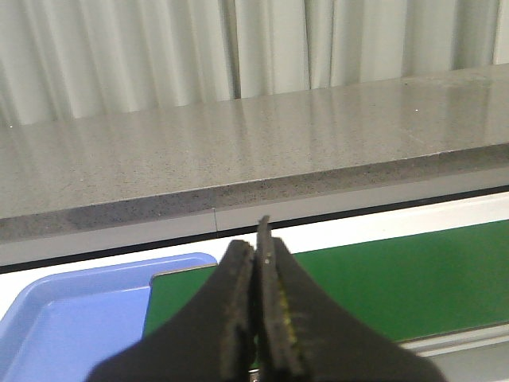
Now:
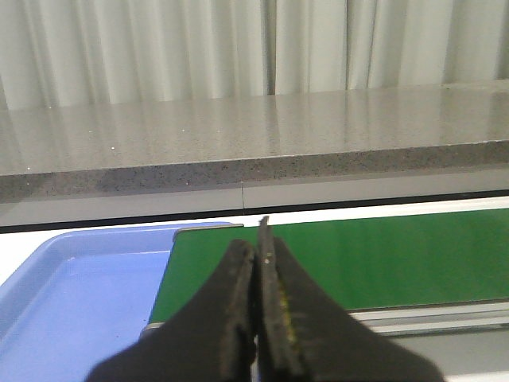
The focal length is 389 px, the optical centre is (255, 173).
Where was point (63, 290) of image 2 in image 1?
[46, 340]
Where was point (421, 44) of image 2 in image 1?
[379, 41]
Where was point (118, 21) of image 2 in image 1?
[74, 34]
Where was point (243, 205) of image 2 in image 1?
[216, 228]
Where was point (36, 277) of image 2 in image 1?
[19, 328]
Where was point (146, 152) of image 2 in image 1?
[116, 182]
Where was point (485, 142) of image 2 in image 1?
[439, 153]
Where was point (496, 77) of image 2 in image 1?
[451, 68]
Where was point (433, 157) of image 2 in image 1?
[391, 171]
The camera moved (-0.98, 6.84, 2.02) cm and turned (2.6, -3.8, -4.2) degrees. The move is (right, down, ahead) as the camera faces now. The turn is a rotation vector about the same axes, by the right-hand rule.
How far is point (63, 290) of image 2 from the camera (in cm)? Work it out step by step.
Same point in image 1: (46, 340)
Lens distortion: small
Corrected for the turn = (46, 340) rotated by (-2.6, 3.8, 4.2) degrees = (63, 340)
Disparity in y = 340 - 290 = 50 px
Pixels from centre = 340 - 173 = 167 px
Depth = (focal length × move down - pixels from centre × move ahead) / disparity = (389 × 6.84 - 167 × 2.02) / 50 = (2660.76 - 337.34) / 50 = 2323.42 / 50 = 46.5 cm
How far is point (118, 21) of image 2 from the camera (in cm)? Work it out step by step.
Same point in image 1: (74, 34)
Lens distortion: small
Corrected for the turn = (74, 34) rotated by (-2.6, 3.8, 4.2) degrees = (116, 46)
Disparity in y = 46 - 21 = 25 px
Pixels from centre = 46 - 173 = -127 px
Depth = (focal length × move down - pixels from centre × move ahead) / disparity = (389 × 6.84 - (-127) × 2.02) / 25 = (2660.76 - (-256.54)) / 25 = 2917.3 / 25 = 116.7 cm
